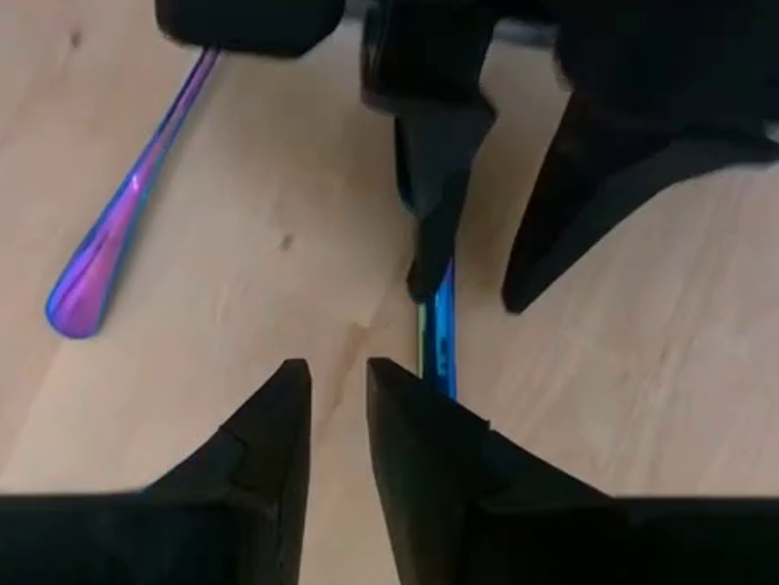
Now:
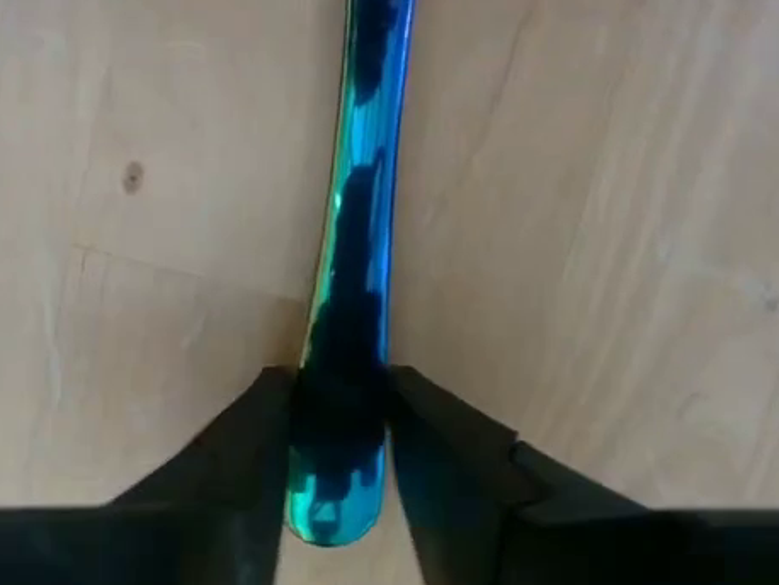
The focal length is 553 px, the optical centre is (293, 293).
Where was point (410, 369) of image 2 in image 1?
on the gripper
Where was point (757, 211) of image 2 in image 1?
[620, 321]
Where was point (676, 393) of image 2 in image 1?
[571, 417]
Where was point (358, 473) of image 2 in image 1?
moved
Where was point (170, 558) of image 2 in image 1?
on the gripper
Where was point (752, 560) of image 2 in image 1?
on the gripper
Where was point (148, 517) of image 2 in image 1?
on the gripper
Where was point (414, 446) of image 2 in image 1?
on the gripper
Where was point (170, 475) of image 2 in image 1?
on the gripper
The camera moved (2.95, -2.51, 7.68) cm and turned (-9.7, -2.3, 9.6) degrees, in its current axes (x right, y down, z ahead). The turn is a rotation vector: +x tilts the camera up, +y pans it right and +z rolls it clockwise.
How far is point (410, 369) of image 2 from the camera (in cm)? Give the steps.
In image 1: it moves with the camera, so can't triangulate
Depth ≈ 10.0 cm
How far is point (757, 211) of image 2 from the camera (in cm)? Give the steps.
In image 1: (620, 321)
Lens distortion: small
With the camera's turn undone = (620, 321) rotated by (9.7, 2.3, -9.6) degrees = (648, 168)
Parallax in x = 648 - 757 = -109 px
Pixels from centre = 648 - 293 = 355 px
Depth = (focal length × move right - pixels from centre × move ahead) / parallax = (553 × 2.95 - 355 × 7.68) / (-109) = (1631.35 - 2726.4) / (-109) = -1095.05 / (-109) = 10.0 cm
